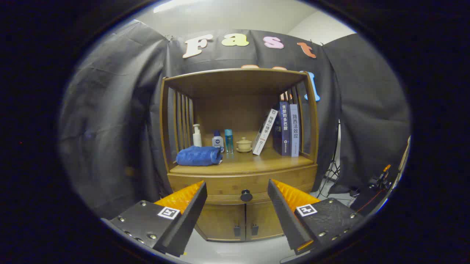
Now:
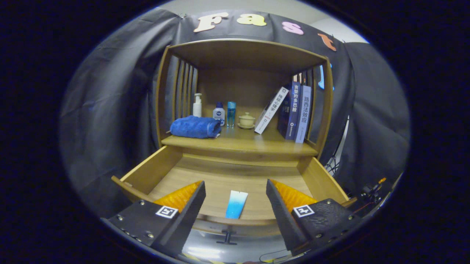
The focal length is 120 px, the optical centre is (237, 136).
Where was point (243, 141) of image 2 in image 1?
[244, 163]
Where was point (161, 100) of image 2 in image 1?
[165, 133]
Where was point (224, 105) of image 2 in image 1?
[222, 133]
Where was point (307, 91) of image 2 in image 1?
[294, 109]
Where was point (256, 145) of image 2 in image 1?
[257, 165]
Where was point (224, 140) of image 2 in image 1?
[227, 165]
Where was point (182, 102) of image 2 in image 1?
[183, 134]
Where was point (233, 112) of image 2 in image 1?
[231, 138]
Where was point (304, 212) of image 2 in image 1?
on the gripper
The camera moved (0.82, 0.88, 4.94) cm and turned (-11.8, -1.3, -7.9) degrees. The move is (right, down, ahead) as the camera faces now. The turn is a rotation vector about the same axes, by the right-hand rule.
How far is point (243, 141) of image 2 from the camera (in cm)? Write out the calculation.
In image 1: (244, 163)
Lens distortion: small
Without the rotation = (244, 163) rotated by (11.8, 1.3, 7.9) degrees = (245, 139)
Shift in x = 245 - 243 = 2 px, too small to triangulate
Depth ≈ 41.0 cm
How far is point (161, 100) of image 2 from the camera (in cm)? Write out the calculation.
In image 1: (165, 133)
Lens distortion: too large to triangulate
Depth ≈ 31.5 cm
